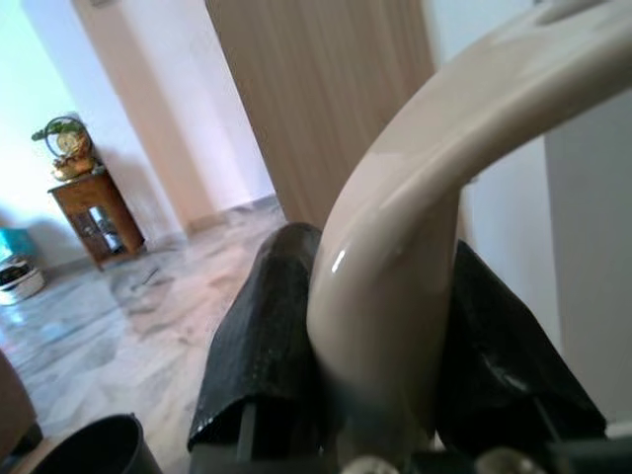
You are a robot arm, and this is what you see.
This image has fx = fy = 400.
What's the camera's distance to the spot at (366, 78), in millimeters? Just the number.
888
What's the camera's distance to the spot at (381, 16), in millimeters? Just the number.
839
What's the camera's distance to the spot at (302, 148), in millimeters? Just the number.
955
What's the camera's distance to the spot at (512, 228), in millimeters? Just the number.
731
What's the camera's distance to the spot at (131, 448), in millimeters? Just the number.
1006
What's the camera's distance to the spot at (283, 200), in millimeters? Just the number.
1018
